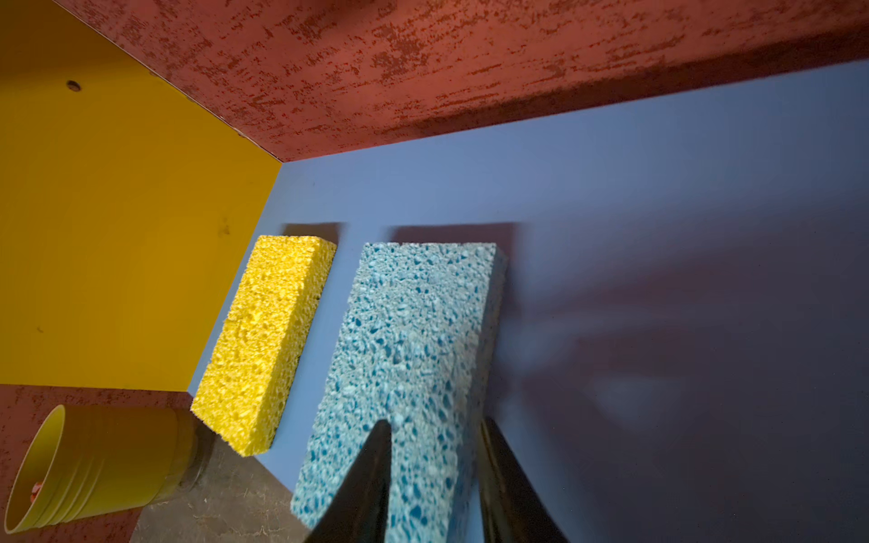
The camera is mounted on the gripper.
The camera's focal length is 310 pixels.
Question: Suppose the robot is aiming for the blue sponge at pixel 408,374 but is positioned above the yellow sponge at pixel 240,400 by mistake. To fix this, should it move left or right?
Answer: right

Question: One statement says the yellow sponge at pixel 240,400 is right of the image centre; another says it is left. Which should be accepted, the second or the first?
Answer: the second

